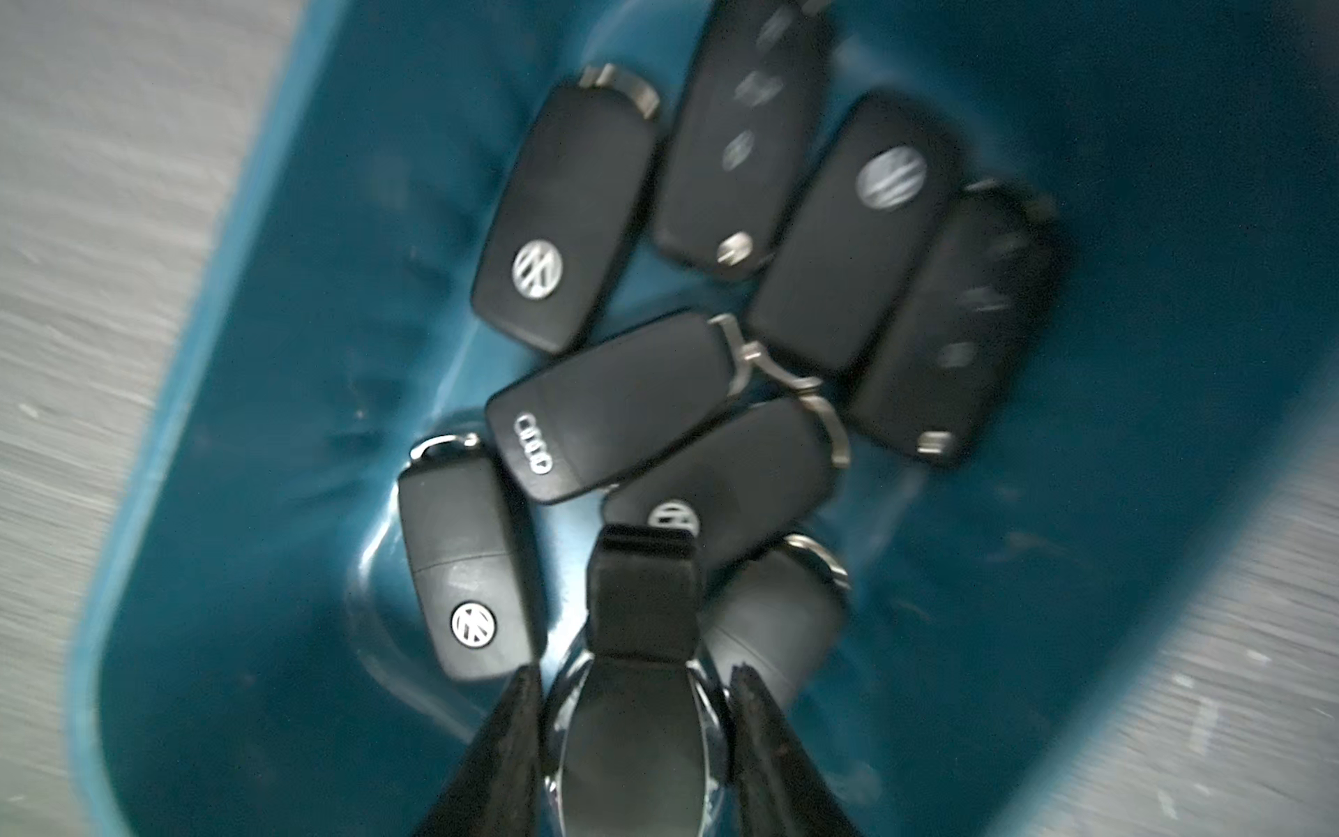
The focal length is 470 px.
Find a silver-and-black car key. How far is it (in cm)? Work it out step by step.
Position in the image: (471, 562)
Endpoints: (411, 570), (525, 543)
Apparent size = √((525 − 411)² + (570 − 543)²) = 117 px
Real size ≈ 3.1 cm
Depth = focal length × real size / apparent size = 470 × 3.1 / 117 = 12.5 cm
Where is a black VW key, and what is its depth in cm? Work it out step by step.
Position in the image: (886, 184)
Endpoints: (801, 204), (914, 265)
Apparent size = √((914 − 801)² + (265 − 204)²) = 128 px
Real size ≈ 3.0 cm
Depth = focal length × real size / apparent size = 470 × 3.0 / 128 = 11.0 cm
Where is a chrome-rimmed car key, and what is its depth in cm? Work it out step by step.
Position in the image: (602, 411)
Endpoints: (503, 462), (732, 348)
Apparent size = √((732 − 503)² + (462 − 348)²) = 256 px
Real size ≈ 6.3 cm
Depth = focal length × real size / apparent size = 470 × 6.3 / 256 = 11.6 cm
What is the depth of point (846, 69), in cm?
11.4
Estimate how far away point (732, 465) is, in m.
0.118
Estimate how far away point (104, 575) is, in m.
0.077
